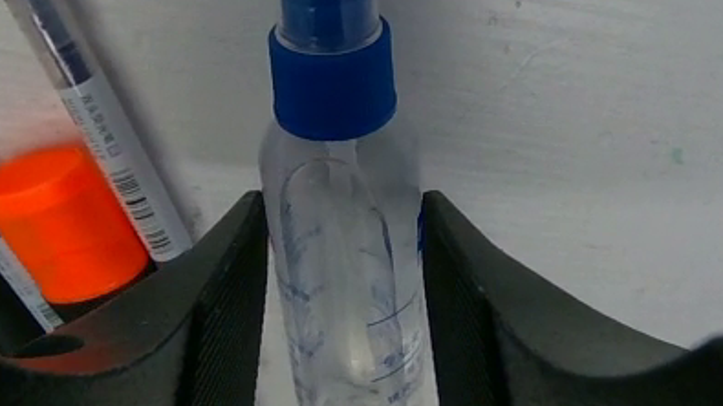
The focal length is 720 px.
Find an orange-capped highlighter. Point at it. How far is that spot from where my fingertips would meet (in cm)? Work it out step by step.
Where the fingertips would meet: at (346, 187), depth ≈ 14.9 cm
Orange-capped highlighter: at (48, 200), depth ≈ 15.0 cm
Ahead = object depth - fingertip depth = 15.0 - 14.9 = 0.1 cm
Right of the fingertips ≈ -6.2 cm
Down from the fingertips ≈ 0.3 cm
Straight-line distance = √(ahead² + right² + down²) = √(0.1² + (-6.2)² + 0.3²) = 6.2 cm
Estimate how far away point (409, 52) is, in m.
0.147
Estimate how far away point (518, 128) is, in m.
0.157
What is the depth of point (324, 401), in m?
0.164
